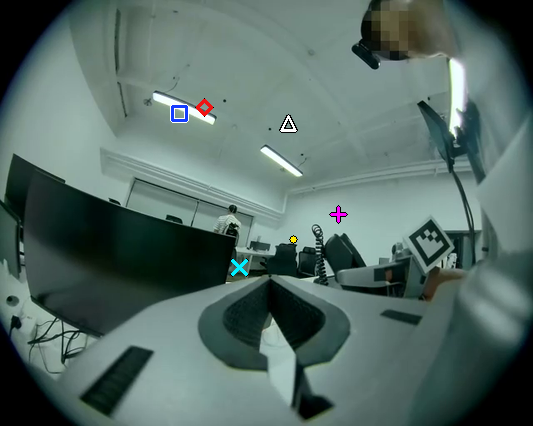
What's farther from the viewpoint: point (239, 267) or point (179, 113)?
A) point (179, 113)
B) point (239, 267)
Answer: B
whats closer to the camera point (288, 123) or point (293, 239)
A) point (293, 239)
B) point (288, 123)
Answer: B
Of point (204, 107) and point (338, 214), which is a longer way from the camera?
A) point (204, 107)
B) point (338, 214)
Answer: B
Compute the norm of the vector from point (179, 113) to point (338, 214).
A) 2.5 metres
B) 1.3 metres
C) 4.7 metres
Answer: C
